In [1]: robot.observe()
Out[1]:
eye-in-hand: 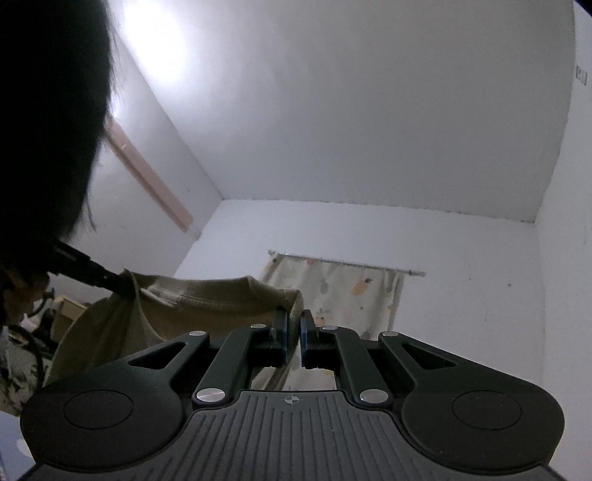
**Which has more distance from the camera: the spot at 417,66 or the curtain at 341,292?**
curtain at 341,292

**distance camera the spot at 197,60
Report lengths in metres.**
1.56

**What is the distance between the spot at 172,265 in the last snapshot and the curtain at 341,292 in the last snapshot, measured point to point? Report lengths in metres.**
1.68

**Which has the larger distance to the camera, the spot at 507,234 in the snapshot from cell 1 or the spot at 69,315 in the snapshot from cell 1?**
spot at 507,234 in the snapshot from cell 1

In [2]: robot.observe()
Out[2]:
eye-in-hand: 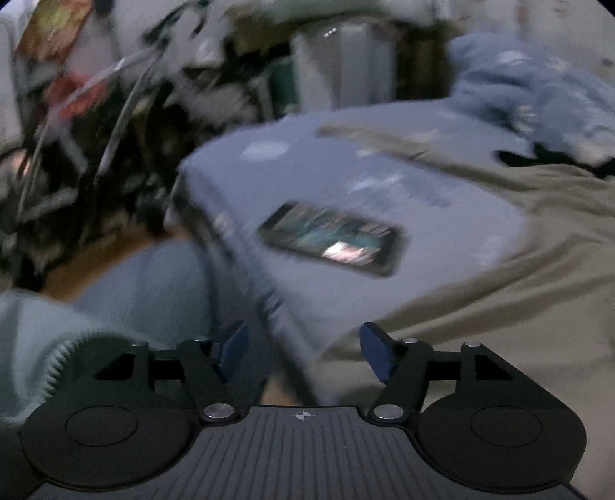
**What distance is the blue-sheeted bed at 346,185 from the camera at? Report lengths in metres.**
0.43

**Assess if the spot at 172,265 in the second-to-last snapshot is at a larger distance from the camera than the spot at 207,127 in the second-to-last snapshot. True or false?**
True

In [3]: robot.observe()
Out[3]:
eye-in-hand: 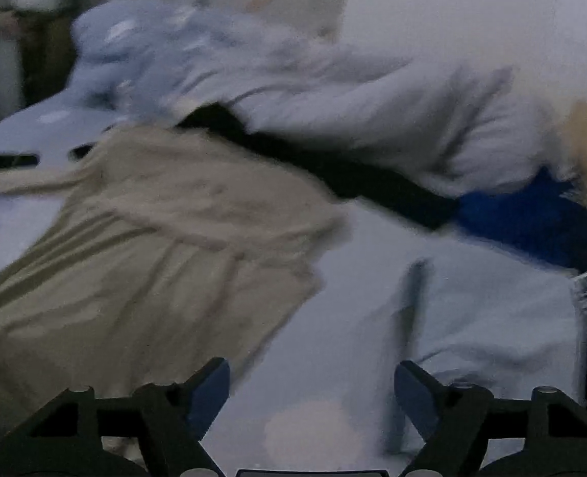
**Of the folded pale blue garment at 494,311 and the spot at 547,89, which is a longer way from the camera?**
spot at 547,89

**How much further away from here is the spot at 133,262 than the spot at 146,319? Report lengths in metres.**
0.08

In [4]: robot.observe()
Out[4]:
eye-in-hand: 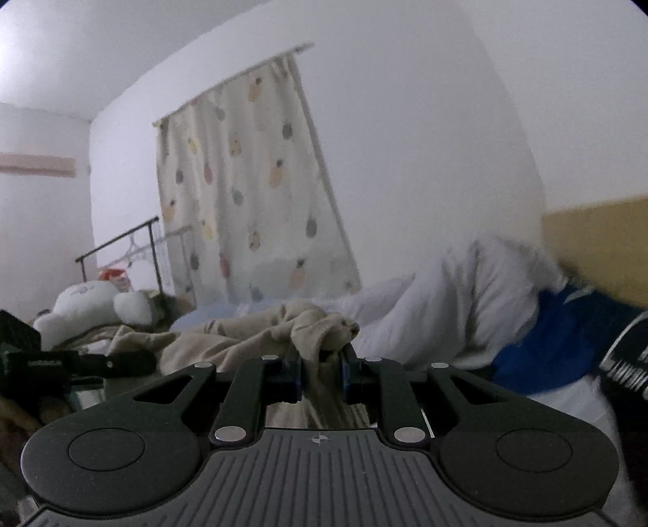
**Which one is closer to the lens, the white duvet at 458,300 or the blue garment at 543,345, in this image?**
blue garment

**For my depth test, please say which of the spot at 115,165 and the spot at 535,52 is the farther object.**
spot at 115,165

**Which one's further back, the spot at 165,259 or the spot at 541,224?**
spot at 165,259

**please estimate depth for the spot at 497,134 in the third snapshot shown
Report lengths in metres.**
0.84

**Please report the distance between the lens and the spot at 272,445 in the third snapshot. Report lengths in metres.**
0.36

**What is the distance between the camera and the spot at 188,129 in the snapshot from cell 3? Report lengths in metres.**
0.81

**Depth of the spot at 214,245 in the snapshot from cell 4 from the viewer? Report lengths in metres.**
1.63

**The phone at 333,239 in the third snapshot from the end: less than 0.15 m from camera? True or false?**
False

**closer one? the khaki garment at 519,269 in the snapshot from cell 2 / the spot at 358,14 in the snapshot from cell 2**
khaki garment at 519,269 in the snapshot from cell 2

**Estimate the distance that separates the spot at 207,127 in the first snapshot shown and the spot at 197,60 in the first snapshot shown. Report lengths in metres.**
0.64

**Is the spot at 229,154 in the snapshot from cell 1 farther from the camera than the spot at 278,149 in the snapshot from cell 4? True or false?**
True

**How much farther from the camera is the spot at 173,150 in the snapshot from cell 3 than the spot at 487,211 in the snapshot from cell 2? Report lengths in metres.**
0.39

